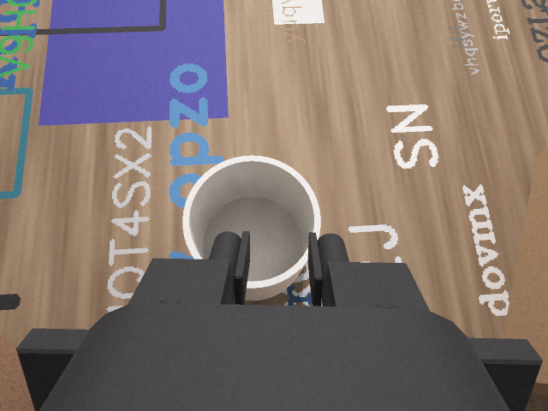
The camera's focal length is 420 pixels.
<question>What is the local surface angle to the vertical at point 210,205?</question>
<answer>Approx. 0°</answer>
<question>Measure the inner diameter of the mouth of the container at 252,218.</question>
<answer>Approx. 4.6 centimetres</answer>
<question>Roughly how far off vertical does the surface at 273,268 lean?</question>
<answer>Approx. 90°</answer>
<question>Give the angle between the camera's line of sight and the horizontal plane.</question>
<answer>Approx. 72°</answer>
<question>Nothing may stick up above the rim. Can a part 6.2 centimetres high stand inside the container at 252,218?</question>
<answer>No</answer>
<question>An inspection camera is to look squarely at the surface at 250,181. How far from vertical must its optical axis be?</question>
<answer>Approx. 90°</answer>
